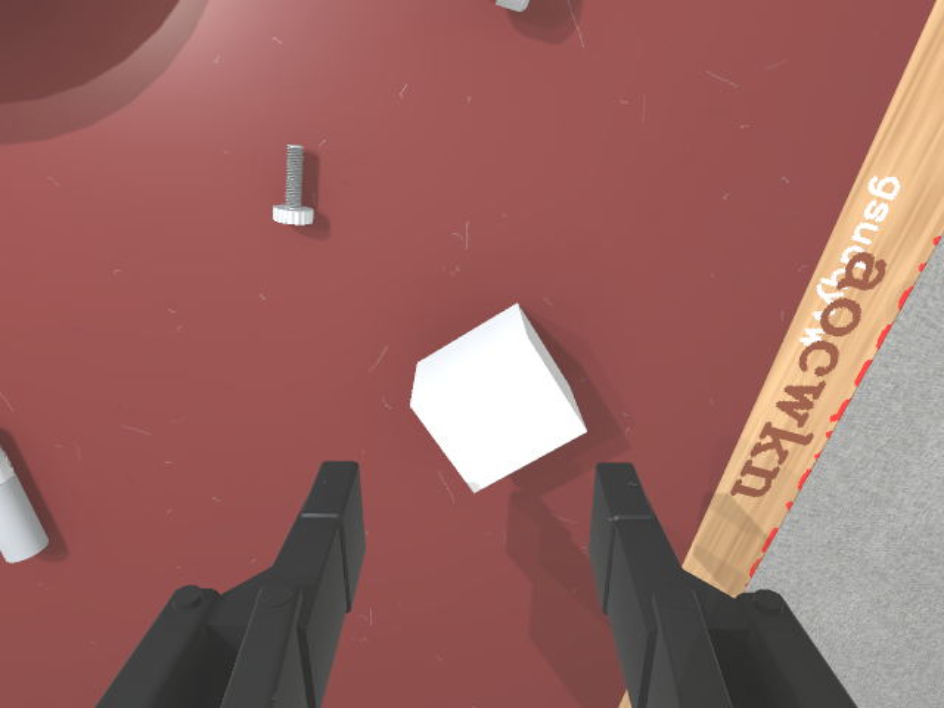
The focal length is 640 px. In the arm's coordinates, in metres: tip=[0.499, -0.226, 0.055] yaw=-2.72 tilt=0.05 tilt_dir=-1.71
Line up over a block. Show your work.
Block: pixel (494, 400)
Where the gripper would land: (473, 423)
Error right in the image ≈ 0.006 m
Error up in the image ≈ 0.007 m
Image right, in the arm's axes = (cos(yaw), sin(yaw)) = (cos(-2.72), sin(-2.72)) = (-0.912, -0.409)
Image up, in the arm's axes = (-sin(yaw), cos(yaw)) = (0.409, -0.912)
Move = error right × image right + error up × image up = 0.006 × (-0.912, -0.409) + 0.007 × (0.409, -0.912) = (-0.003, -0.009) m
New position = tip + move = (0.499, -0.226) + (-0.003, -0.009) = (0.496, -0.235) m
Distance to move = √((-0.003)² + (-0.009)²) = 0.009 m
Already lined up (within 0.02 m)? 0.009 < 0.02, so yes
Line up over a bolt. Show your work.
Bolt: pixel (294, 192)
Where the gripper would land: (473, 423)
Error right in the image ≈ -0.055 m
Error up in the image ≈ 0.064 m
Image right, in the arm's axes = (cos(yaw), sin(yaw)) = (cos(-2.72), sin(-2.72)) = (-0.912, -0.409)
Image up, in the arm's axes = (-sin(yaw), cos(yaw)) = (0.409, -0.912)
Move = error right × image right + error up × image up = -0.055 × (-0.912, -0.409) + 0.064 × (0.409, -0.912) = (0.076, -0.036) m
New position = tip + move = (0.499, -0.226) + (0.076, -0.036) = (0.575, -0.262) m
Distance to move = √(0.076² + (-0.036)²) = 0.084 m
Already lined up (within 0.02 m)? 0.084 ≥ 0.02, so no
